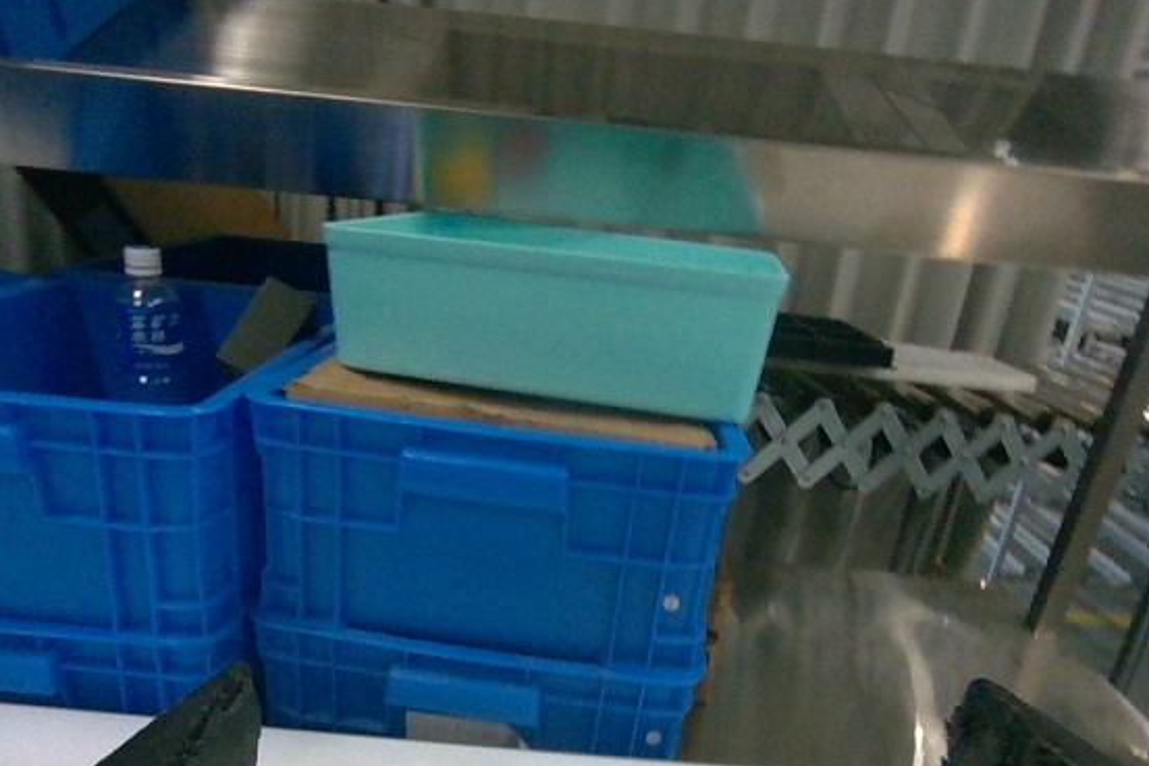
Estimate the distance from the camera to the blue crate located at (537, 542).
The blue crate located at (537, 542) is at a depth of 53.6 cm.
